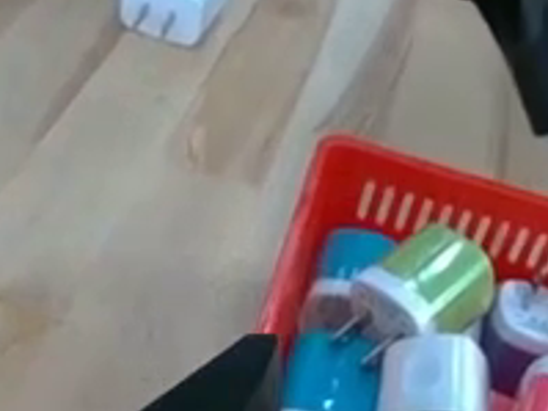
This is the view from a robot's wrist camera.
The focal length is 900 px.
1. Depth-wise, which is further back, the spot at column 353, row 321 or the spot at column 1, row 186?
The spot at column 1, row 186.
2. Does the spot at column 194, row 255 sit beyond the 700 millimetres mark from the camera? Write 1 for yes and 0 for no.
0
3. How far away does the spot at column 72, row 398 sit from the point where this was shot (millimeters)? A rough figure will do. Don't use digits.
Two hundred eighty-three millimetres.
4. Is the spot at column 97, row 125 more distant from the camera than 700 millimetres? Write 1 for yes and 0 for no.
0
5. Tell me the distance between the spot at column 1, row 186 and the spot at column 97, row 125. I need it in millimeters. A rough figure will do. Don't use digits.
Fifty-three millimetres.
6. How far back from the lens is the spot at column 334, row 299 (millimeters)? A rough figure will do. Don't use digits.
Two hundred eighty-four millimetres.
